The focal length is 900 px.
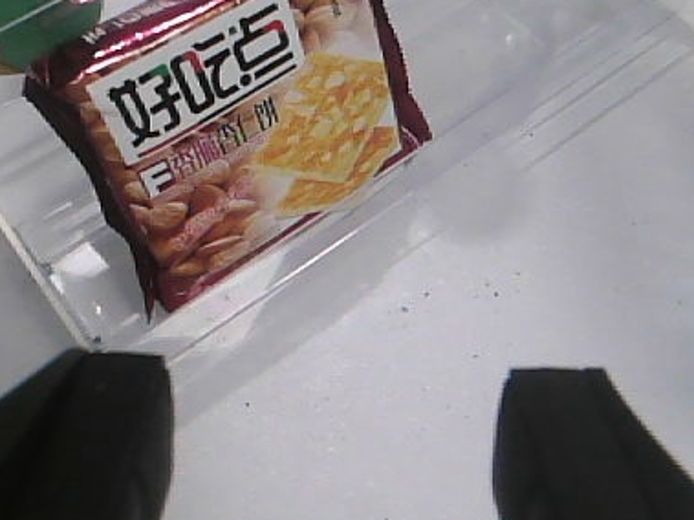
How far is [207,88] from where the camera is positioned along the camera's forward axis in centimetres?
32.1

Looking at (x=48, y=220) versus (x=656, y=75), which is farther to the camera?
(x=656, y=75)

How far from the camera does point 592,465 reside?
0.309 feet

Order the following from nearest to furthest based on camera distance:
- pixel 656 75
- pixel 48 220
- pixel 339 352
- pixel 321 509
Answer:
pixel 321 509
pixel 339 352
pixel 48 220
pixel 656 75

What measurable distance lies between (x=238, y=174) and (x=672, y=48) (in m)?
0.25

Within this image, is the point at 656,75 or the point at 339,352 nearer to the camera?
the point at 339,352

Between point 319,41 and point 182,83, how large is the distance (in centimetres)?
5.9

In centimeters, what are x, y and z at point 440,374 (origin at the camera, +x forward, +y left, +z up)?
(37.5, -3.9, -4.7)

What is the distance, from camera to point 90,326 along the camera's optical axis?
39.1cm

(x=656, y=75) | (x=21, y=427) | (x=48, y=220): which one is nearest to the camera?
(x=21, y=427)

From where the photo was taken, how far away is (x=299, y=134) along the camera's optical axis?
1.172ft

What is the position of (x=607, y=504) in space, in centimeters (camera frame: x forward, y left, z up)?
(8.8, -2.5, -2.3)

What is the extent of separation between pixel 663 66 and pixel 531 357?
18.1 centimetres

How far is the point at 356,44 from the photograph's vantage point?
0.35m

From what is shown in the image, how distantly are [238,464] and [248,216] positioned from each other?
98 millimetres

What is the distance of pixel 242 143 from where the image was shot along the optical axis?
0.34 metres

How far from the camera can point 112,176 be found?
0.32 meters

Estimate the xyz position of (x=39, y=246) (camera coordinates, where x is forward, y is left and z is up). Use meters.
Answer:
(0.413, 0.141, 0.006)

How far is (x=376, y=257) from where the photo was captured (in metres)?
0.40

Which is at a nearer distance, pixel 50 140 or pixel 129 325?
pixel 129 325

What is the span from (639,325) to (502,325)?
5.8cm

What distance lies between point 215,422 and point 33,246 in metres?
0.12

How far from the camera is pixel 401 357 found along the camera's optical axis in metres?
0.38
